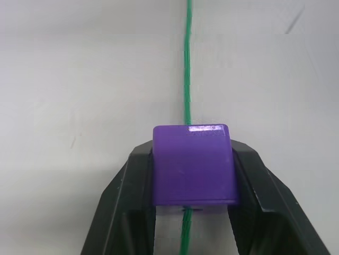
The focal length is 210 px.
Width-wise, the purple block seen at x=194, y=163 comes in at three centimetres.
